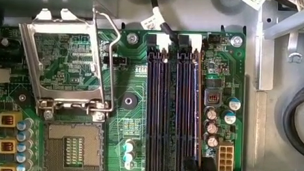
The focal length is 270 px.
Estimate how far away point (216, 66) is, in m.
0.19
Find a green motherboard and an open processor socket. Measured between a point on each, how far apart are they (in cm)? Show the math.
Green motherboard: at (65, 86), depth ≈ 18.5 cm
Open processor socket: at (74, 150), depth ≈ 18.7 cm
Offset across the image ≈ 4.5 cm
Depth offset = 18.7 - 18.5 = 0.2 cm
Straight-line distance = √(offset across the image² + depth offset²) = √(4.5² + 0.2²) = 4.5 cm
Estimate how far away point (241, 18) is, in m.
0.20
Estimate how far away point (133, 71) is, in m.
0.19
